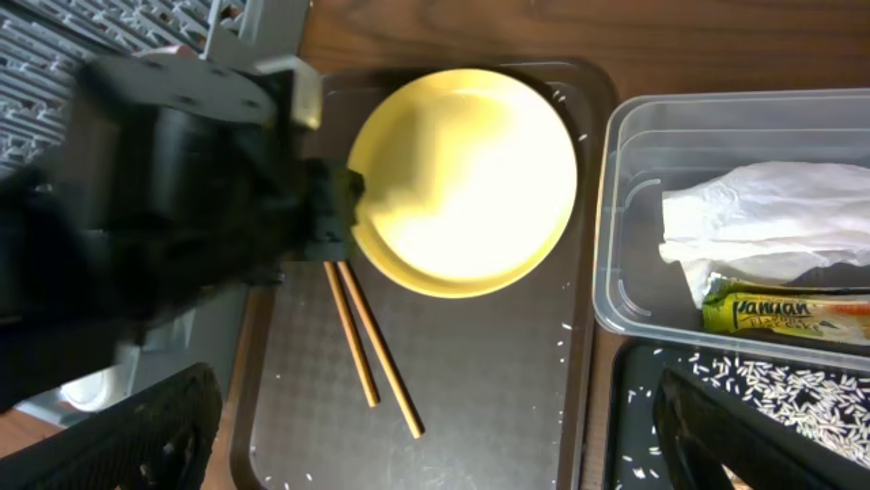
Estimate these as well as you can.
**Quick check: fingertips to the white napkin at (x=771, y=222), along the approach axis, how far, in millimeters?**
184 mm from the fingertips.

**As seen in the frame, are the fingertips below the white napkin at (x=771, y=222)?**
Yes.

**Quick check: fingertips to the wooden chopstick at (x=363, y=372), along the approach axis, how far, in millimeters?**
224 mm from the fingertips.

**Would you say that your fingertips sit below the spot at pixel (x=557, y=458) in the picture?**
No.

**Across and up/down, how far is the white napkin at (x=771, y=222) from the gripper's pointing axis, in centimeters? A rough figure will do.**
To center the white napkin at (x=771, y=222) on the tool axis, the gripper moves 21 cm to the right and 3 cm down.

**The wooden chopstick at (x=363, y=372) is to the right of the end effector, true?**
No

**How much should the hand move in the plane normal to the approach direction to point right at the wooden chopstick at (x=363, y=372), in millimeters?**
Move the gripper 59 mm to the left and 184 mm down.

